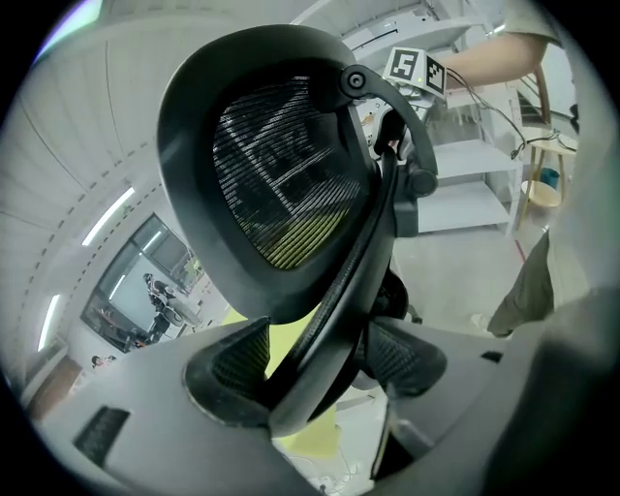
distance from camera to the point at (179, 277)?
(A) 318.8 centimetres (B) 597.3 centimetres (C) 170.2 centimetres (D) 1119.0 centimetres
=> (A)
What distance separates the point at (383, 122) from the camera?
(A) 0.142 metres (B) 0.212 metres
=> (B)
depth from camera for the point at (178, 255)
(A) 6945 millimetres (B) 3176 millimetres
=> (B)
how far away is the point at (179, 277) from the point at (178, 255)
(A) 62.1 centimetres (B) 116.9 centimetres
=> (A)
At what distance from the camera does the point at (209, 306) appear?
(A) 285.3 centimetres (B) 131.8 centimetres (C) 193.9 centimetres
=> (A)
